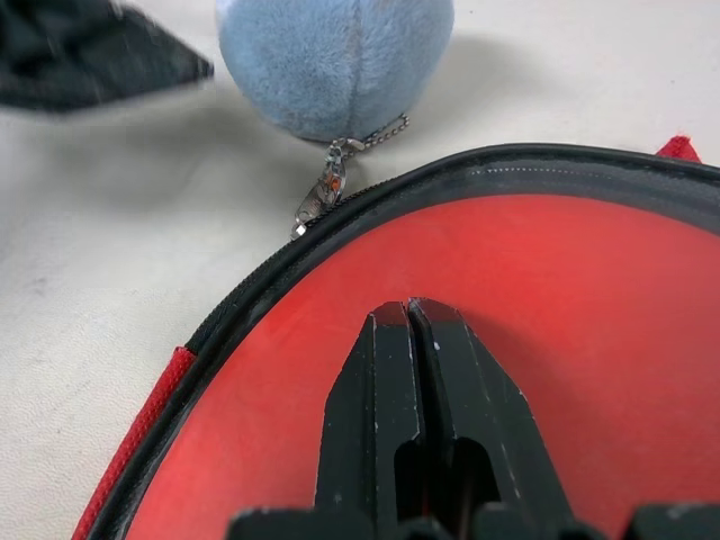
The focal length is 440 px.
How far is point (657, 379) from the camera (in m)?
0.093
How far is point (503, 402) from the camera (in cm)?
6.6
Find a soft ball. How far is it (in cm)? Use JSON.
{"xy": [331, 70], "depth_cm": 12.7}
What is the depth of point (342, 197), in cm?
15.2
